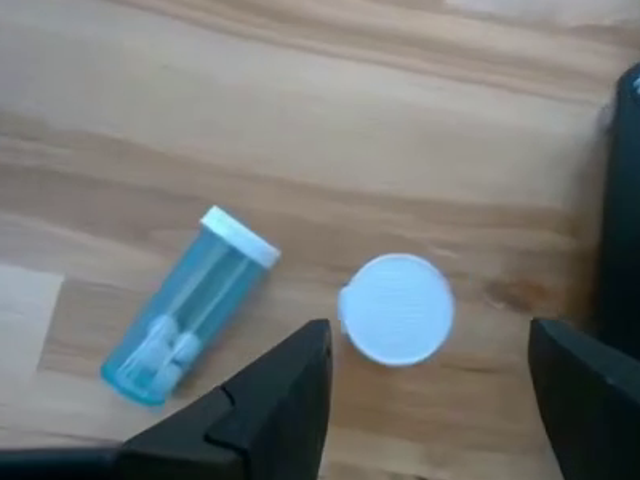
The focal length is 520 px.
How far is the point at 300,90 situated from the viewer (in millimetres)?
197

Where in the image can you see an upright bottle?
(396, 306)

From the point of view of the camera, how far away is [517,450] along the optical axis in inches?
6.55

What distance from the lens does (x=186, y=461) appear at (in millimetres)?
48

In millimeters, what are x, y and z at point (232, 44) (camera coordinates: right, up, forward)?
(-32, 74, 202)

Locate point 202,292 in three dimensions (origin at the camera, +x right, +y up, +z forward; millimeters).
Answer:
(-37, -17, 172)

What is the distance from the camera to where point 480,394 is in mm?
171

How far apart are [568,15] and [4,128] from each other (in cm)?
21.6

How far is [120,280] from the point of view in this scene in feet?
0.62

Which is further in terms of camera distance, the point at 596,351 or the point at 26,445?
the point at 26,445

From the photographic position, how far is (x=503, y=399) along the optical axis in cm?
17.0

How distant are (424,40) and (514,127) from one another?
0.05m

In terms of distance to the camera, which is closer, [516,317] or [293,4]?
[516,317]

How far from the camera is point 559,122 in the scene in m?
0.19

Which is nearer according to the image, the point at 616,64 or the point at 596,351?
the point at 596,351

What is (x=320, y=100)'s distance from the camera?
195 millimetres

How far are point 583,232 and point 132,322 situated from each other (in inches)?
6.39

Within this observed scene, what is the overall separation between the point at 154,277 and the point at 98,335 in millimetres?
26
